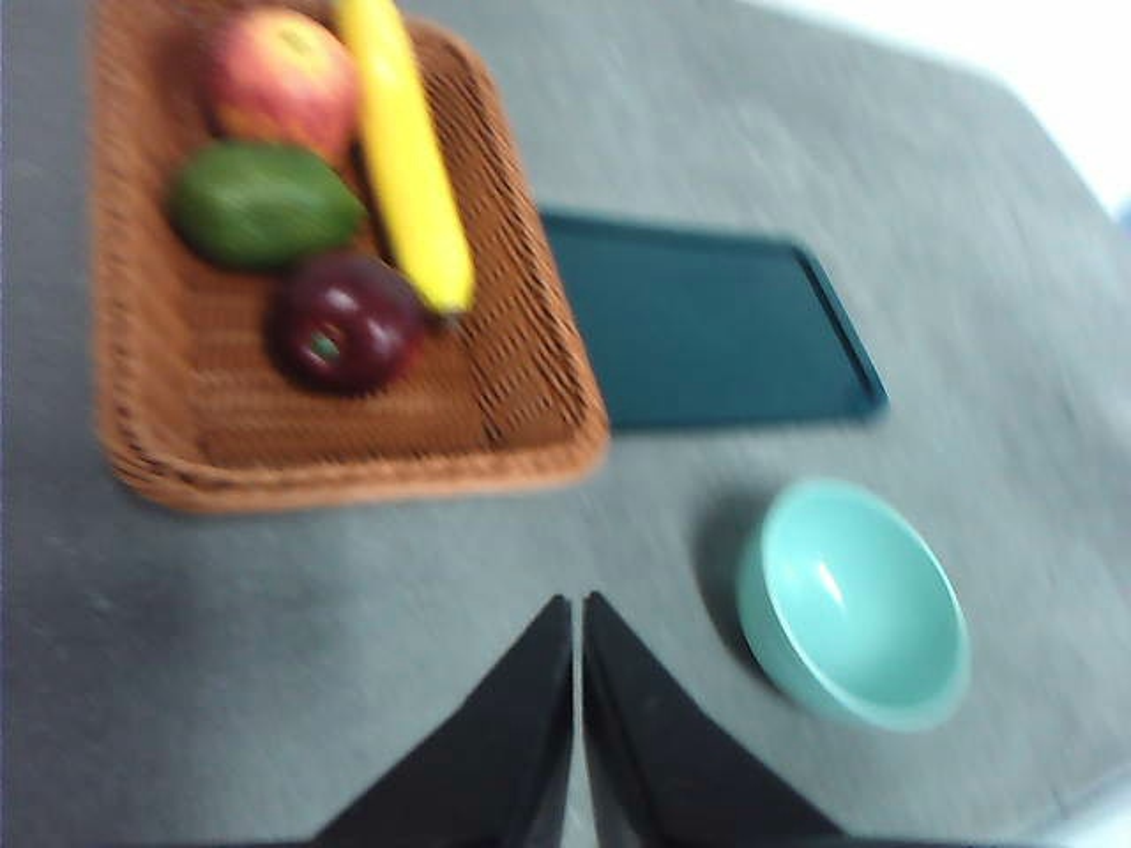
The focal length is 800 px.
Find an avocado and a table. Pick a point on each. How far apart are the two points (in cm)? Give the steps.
Avocado: at (267, 202), depth ≈ 34.4 cm
Table: at (267, 603), depth ≈ 31.7 cm
Gap in the image plane ≈ 16.6 cm
Depth gap = 34.4 - 31.7 = 2.7 cm
Distance = √(gap in the image plane² + depth gap²) = √(16.6² + 2.7²) = 16.8 cm
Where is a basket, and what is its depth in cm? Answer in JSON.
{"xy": [179, 426], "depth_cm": 31.1}
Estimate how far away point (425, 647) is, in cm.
33.6
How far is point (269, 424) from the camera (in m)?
0.35
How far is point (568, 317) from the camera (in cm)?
38.3
